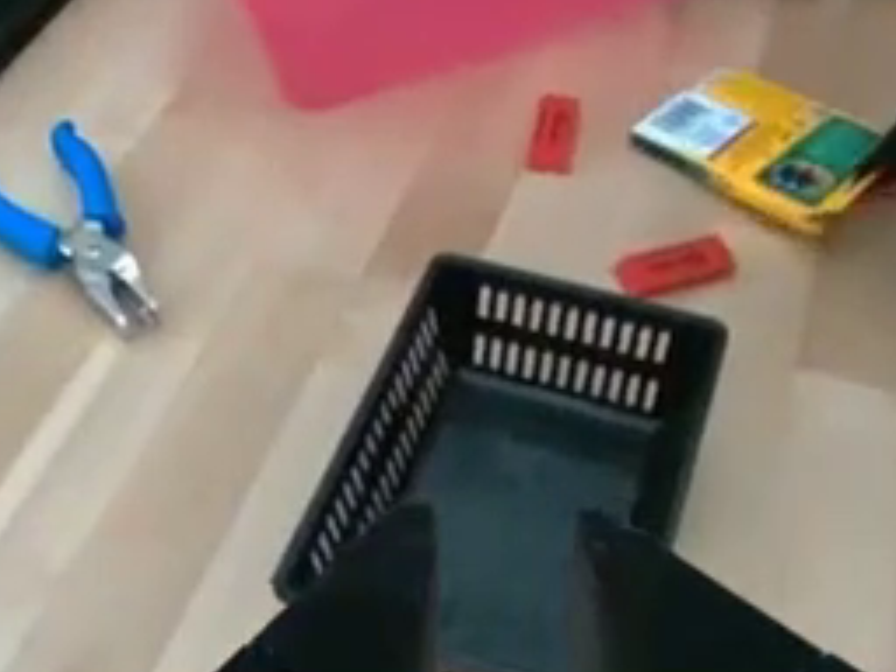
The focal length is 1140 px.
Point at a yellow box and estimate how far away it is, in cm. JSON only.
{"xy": [754, 138], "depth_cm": 54.6}
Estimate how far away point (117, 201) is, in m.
0.55
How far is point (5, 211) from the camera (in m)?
0.52
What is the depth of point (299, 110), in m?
0.59
